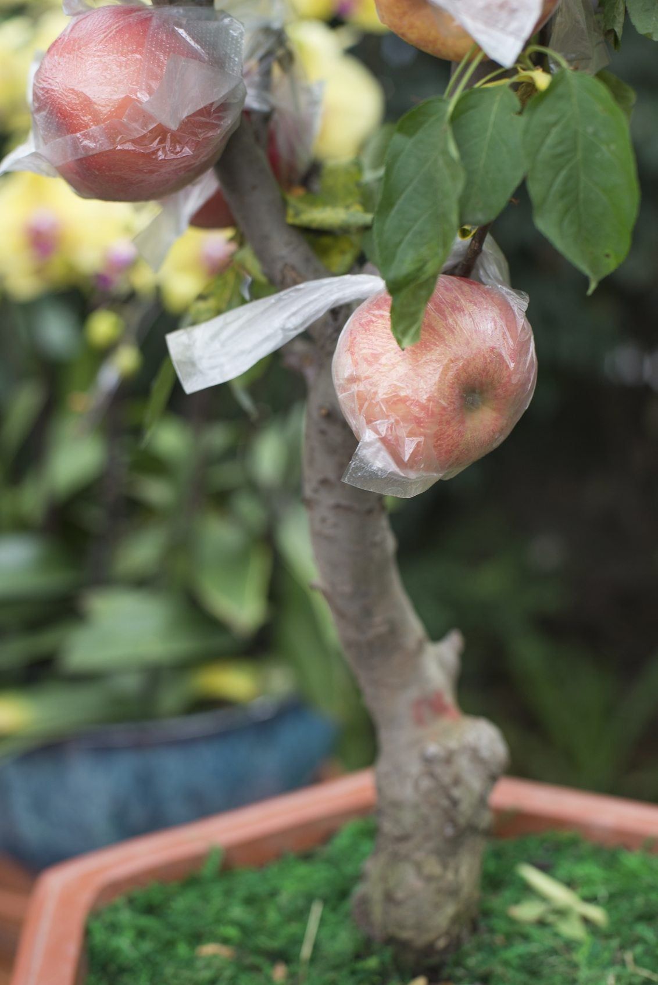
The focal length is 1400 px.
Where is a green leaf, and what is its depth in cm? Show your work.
Location: (417, 212)
Edges: (403, 346), (431, 100)
Size in pixels = sqrt((431 - 403)^2 + (346 - 100)^2) = 248 px
True size ≈ 9.2 cm
Depth = focal length * true size / size in pixels = 1400 * 9.2 / 248 = 51.9 cm
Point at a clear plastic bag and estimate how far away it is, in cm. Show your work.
Location: (391, 381)
Edges: (167, 340), (533, 384)
Size in pixels = sqrt((533 - 167)^2 + (384 - 340)^2) = 369 px
True size ≈ 15.4 cm
Depth = focal length * true size / size in pixels = 1400 * 15.4 / 369 = 58.4 cm
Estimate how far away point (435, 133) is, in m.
0.522
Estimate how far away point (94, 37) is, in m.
0.596
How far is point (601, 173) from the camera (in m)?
0.510
